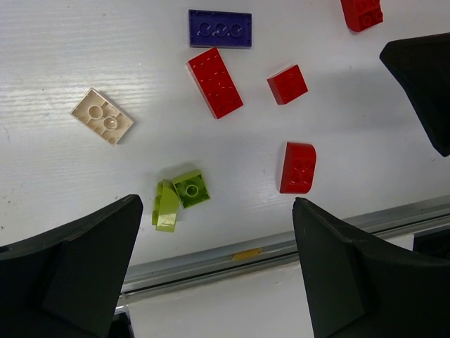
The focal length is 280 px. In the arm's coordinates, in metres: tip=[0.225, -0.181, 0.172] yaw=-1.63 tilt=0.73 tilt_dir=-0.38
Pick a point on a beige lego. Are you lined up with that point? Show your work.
Beige lego: pixel (94, 110)
Where the gripper would land if lowered straight down: (180, 158)
Gap right in the picture ≈ -0.080 m
Gap up in the picture ≈ 0.050 m
Picture right, in the arm's axes = (cos(yaw), sin(yaw)) = (cos(-1.63), sin(-1.63)) = (-0.059, -0.998)
Picture up, in the arm's axes = (-sin(yaw), cos(yaw)) = (0.998, -0.059)
Move = gap right * picture right + gap up * picture up = -0.080 * (-0.059, -0.998) + 0.050 * (0.998, -0.059) = (0.055, 0.077) m
Target = tip + move = (0.225, -0.181) + (0.055, 0.077) = (0.280, -0.104) m
Length of the move = sqrt(0.055^2 + 0.077^2) = 0.095 m
Lined up (within 0.02 m)? 0.095 >= 0.02, so no
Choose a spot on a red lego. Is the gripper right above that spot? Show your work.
Red lego: pixel (207, 67)
Where the gripper would land if lowered straight down: (180, 158)
Gap right in the picture ≈ 0.026 m
Gap up in the picture ≈ 0.093 m
Picture right, in the arm's axes = (cos(yaw), sin(yaw)) = (cos(-1.63), sin(-1.63)) = (-0.059, -0.998)
Picture up, in the arm's axes = (-sin(yaw), cos(yaw)) = (0.998, -0.059)
Move = gap right * picture right + gap up * picture up = 0.026 * (-0.059, -0.998) + 0.093 * (0.998, -0.059) = (0.091, -0.031) m
Target = tip + move = (0.225, -0.181) + (0.091, -0.031) = (0.316, -0.212) m
Length of the move = sqrt(0.091^2 + (-0.031)^2) = 0.096 m
Lined up (within 0.02 m)? 0.096 >= 0.02, so no
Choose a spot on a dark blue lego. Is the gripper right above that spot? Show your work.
Dark blue lego: pixel (227, 29)
Where the gripper would land if lowered straight down: (180, 158)
Gap right in the picture ≈ 0.048 m
Gap up in the picture ≈ 0.131 m
Picture right, in the arm's axes = (cos(yaw), sin(yaw)) = (cos(-1.63), sin(-1.63)) = (-0.059, -0.998)
Picture up, in the arm's axes = (-sin(yaw), cos(yaw)) = (0.998, -0.059)
Move = gap right * picture right + gap up * picture up = 0.048 * (-0.059, -0.998) + 0.131 * (0.998, -0.059) = (0.128, -0.056) m
Target = tip + move = (0.225, -0.181) + (0.128, -0.056) = (0.353, -0.237) m
Length of the move = sqrt(0.128^2 + (-0.056)^2) = 0.140 m
Lined up (within 0.02 m)? 0.140 >= 0.02, so no
